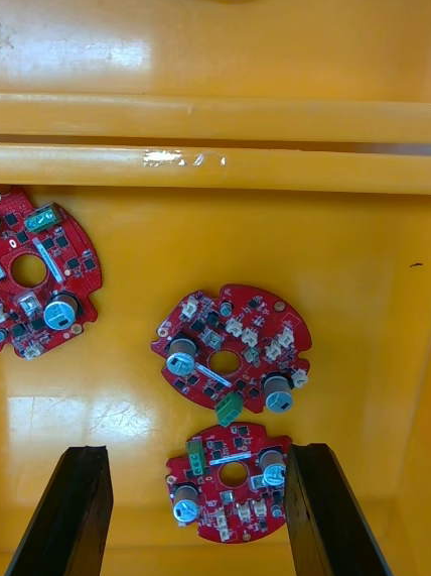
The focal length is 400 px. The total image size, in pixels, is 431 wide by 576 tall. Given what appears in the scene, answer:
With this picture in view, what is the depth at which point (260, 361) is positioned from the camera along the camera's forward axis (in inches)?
9.51

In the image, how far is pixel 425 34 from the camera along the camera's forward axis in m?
0.197

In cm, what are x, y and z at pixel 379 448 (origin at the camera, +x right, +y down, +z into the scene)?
(11.5, 11.3, 28.6)

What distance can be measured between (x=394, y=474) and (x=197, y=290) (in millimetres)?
207

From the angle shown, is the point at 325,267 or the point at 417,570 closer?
the point at 325,267

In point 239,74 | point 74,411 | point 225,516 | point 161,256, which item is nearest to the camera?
point 239,74

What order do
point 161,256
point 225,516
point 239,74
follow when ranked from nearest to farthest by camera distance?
point 239,74
point 161,256
point 225,516

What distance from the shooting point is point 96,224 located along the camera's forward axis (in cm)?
21.4

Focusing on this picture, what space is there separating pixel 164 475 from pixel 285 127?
0.239 meters

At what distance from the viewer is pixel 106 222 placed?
0.214 meters

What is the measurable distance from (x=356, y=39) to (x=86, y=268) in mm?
186

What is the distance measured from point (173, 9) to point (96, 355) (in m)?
0.192

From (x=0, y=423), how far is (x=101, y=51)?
230mm

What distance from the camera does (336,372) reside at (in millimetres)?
261

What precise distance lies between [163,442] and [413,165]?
22.0 centimetres

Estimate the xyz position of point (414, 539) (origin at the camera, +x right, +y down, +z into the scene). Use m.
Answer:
(0.140, 0.176, 0.289)

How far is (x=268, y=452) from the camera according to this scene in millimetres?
268

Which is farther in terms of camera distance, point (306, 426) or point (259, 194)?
point (306, 426)

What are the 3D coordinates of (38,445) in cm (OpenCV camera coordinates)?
(-11.7, 10.4, 26.1)

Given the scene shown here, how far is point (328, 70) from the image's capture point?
199 millimetres

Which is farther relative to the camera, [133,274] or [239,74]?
[133,274]

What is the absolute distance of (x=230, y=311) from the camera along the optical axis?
22.0 centimetres

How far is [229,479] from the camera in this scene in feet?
0.907
